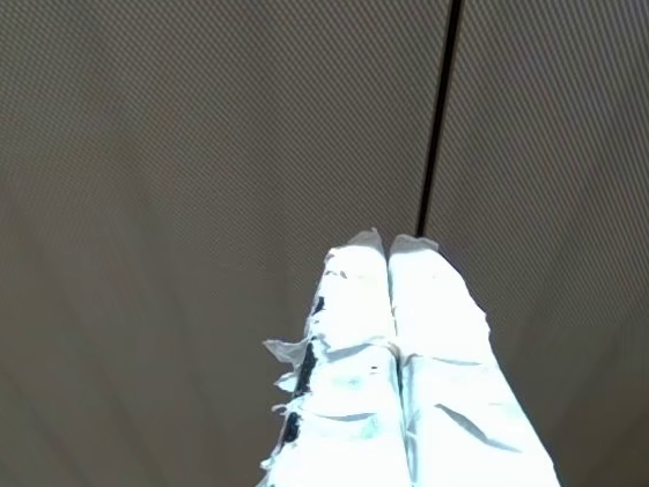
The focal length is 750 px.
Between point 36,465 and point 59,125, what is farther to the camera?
point 36,465

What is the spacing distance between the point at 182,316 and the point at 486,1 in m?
0.184

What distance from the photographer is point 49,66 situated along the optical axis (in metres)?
0.216

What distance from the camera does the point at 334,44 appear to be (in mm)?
212

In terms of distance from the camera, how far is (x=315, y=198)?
26.4 centimetres

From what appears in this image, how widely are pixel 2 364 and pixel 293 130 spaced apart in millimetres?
205

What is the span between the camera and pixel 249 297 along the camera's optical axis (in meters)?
0.312

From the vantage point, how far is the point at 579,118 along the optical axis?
0.780 feet

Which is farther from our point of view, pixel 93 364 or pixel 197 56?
pixel 93 364

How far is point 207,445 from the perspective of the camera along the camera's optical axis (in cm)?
44.1

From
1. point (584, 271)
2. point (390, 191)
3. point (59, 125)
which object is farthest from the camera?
point (584, 271)

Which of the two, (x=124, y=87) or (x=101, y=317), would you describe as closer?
(x=124, y=87)

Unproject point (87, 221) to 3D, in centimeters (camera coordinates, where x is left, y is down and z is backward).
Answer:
(8.5, -0.7, -27.1)

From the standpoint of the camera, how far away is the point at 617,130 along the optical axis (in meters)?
0.242

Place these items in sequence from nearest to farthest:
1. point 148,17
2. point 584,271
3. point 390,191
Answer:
point 148,17 < point 390,191 < point 584,271

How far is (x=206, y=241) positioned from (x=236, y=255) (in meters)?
0.014

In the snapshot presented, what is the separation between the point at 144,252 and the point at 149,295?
0.097 ft

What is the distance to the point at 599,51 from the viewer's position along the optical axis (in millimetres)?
218

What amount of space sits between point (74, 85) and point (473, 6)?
11.4 cm

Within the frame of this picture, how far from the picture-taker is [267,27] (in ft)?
0.681

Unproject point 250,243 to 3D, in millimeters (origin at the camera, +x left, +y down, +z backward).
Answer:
(28, 1, -283)

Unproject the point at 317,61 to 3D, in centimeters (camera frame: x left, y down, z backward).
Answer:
(0.2, -5.1, -21.7)
